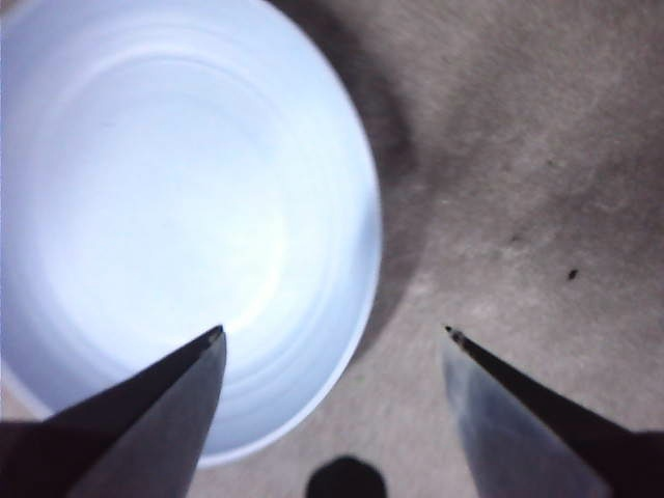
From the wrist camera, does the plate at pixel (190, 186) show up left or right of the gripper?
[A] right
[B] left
B
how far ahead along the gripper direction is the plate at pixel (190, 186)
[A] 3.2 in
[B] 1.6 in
A
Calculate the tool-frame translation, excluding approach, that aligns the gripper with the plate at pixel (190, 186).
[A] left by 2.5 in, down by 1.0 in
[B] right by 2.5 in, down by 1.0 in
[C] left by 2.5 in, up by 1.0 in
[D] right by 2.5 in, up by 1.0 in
C
